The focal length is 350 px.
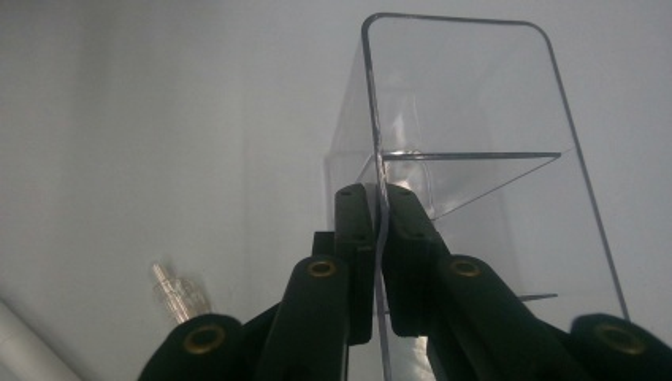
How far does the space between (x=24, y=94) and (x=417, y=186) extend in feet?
0.736

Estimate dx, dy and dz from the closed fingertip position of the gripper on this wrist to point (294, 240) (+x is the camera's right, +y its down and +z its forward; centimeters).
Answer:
(-3.1, 1.8, 7.0)

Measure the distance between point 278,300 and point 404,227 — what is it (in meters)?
0.113

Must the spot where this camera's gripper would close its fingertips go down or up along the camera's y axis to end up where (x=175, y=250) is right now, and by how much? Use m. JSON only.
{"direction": "down", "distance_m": 0.021}

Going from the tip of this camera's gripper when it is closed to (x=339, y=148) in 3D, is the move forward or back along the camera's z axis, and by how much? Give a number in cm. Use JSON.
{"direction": "forward", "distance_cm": 6.8}

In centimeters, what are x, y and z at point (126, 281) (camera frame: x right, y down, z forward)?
(-10.2, 4.4, 16.7)

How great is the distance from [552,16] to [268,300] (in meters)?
0.276

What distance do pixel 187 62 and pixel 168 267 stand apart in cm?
11.9

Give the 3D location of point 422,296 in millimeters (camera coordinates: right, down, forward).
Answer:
(20, 24, 78)

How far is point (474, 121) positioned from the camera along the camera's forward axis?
21.3cm

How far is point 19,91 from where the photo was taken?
0.186m

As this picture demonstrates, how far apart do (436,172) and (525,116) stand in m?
0.072

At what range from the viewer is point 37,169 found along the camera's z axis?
176 mm

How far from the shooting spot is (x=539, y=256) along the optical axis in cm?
19.7

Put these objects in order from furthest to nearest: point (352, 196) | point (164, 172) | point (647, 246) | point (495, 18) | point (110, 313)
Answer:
point (495, 18), point (647, 246), point (164, 172), point (110, 313), point (352, 196)

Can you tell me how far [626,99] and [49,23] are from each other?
37.2 centimetres

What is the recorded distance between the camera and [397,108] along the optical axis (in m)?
0.207

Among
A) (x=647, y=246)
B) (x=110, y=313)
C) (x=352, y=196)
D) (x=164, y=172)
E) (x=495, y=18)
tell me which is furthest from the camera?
(x=495, y=18)

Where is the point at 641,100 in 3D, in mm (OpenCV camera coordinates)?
(213, -63, 238)

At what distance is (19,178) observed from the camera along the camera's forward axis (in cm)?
17.4

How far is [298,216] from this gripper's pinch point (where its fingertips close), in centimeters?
8.0

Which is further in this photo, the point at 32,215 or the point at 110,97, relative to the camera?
the point at 110,97

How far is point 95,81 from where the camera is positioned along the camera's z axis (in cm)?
19.3

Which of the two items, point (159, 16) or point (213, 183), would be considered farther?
point (159, 16)

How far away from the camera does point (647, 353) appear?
0.052 m

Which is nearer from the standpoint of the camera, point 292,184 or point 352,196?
point 352,196

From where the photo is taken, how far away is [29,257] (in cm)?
16.5
